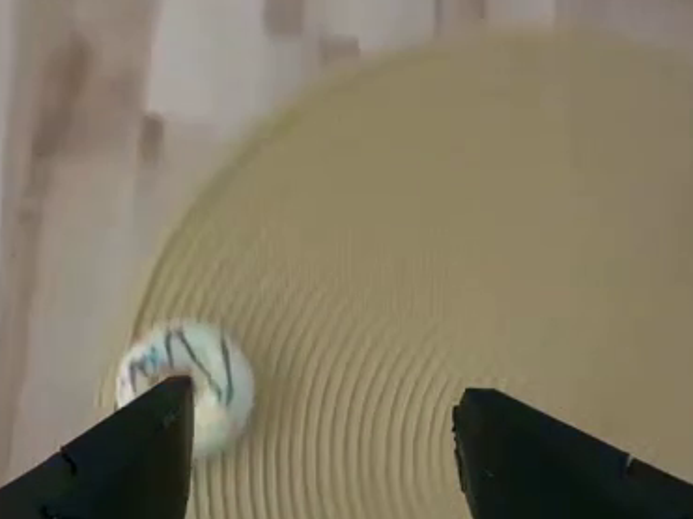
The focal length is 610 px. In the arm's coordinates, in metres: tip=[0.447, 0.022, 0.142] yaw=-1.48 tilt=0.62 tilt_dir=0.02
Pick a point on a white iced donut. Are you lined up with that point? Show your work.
White iced donut: at (185, 350)
Going straight down, the gripper lands at: (287, 438)
Gap right in the picture ~ -0.036 m
Gap up in the picture ~ 0.029 m
Picture right, in the arm's axes = (cos(yaw), sin(yaw)) = (cos(-1.48), sin(-1.48)) = (0.091, -0.996)
Picture up, in the arm's axes = (-sin(yaw), cos(yaw)) = (0.996, 0.091)
Move = gap right * picture right + gap up * picture up = -0.036 * (0.091, -0.996) + 0.029 * (0.996, 0.091) = (0.026, 0.038) m
New position = tip + move = (0.447, 0.022) + (0.026, 0.038) = (0.473, 0.060) m
Length of the move = sqrt(0.026**2 + 0.038**2) = 0.046 m
Lined up (within 0.02 m)? 0.046 >= 0.02, so no
